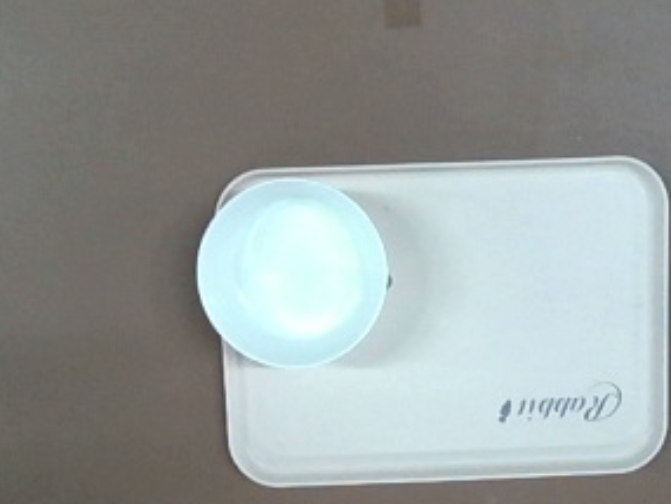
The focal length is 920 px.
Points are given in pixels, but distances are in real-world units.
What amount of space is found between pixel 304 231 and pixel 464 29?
0.17 meters

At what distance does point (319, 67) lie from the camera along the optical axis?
2.022 ft

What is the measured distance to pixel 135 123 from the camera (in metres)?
0.62

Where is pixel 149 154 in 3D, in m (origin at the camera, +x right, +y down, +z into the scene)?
(-0.125, -0.065, 0.623)

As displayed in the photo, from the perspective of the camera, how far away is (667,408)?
2.057 feet

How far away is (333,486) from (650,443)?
0.23 metres

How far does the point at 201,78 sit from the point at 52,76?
99 mm

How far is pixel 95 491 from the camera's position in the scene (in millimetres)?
640

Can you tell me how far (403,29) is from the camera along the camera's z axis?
613mm

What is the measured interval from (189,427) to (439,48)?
12.21 inches

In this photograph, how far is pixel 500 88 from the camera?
0.61 metres

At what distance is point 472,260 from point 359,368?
108mm

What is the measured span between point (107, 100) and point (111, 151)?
3.4 centimetres

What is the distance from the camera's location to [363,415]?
632 mm

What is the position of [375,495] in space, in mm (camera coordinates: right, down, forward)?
(28, 173, 637)

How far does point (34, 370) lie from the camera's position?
2.084 feet

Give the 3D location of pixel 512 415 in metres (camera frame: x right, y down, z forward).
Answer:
(0.124, 0.115, 0.629)

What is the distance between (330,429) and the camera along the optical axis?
633 millimetres
